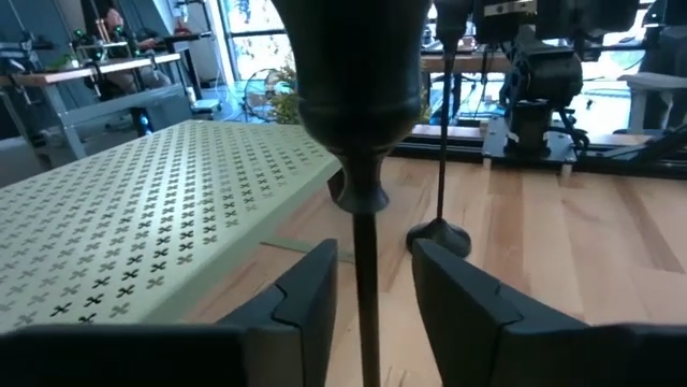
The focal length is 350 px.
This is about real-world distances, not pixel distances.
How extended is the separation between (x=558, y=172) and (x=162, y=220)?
0.552 m

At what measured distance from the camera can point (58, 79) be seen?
2.624 metres

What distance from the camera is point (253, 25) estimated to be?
14.919ft

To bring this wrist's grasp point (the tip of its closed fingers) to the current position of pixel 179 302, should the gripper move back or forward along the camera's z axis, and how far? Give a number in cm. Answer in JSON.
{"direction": "forward", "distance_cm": 3.0}

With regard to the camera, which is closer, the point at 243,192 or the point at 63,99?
the point at 243,192

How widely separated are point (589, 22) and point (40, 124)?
3.829m

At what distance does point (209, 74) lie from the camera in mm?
4746

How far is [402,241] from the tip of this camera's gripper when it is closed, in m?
0.301

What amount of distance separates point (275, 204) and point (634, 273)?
34.7cm

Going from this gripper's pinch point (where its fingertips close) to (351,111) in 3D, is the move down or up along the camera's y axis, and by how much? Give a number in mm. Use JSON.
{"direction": "up", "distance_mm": 36}

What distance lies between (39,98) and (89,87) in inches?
14.31

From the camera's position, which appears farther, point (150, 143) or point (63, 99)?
point (63, 99)

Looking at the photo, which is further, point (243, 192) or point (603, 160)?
point (603, 160)

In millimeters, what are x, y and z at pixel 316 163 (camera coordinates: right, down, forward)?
(-21, -24, 248)

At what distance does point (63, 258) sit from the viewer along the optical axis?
6.58 inches

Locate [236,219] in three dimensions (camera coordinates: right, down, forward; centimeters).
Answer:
(-5.8, 1.2, 18.5)

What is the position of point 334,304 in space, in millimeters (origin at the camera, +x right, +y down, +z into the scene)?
(-3, 29, 95)

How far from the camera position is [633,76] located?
133.4cm

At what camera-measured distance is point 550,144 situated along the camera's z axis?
1.820ft

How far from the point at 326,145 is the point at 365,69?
1.9 cm

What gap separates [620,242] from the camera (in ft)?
1.214

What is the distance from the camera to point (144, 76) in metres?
3.466

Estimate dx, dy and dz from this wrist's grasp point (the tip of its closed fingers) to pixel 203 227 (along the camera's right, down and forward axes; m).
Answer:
(-0.085, -0.003, 0.072)

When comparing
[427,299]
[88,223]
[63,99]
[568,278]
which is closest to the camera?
[427,299]

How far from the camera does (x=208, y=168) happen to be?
260 millimetres

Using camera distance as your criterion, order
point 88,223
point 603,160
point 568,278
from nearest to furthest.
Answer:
point 88,223
point 568,278
point 603,160

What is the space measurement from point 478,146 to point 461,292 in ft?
1.911
